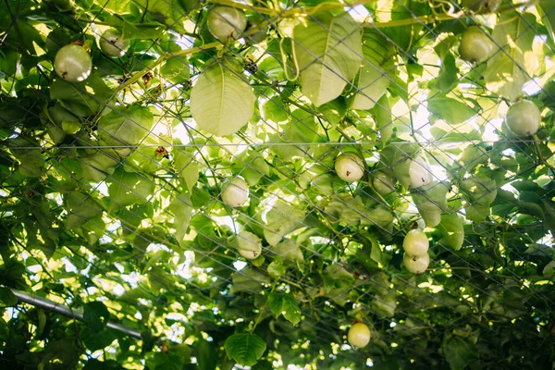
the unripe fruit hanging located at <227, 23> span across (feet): 0.2
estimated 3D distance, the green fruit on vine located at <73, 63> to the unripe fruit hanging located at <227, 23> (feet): 1.0
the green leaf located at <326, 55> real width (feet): 0.4
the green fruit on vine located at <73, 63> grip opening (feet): 0.2
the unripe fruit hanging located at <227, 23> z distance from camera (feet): 4.2
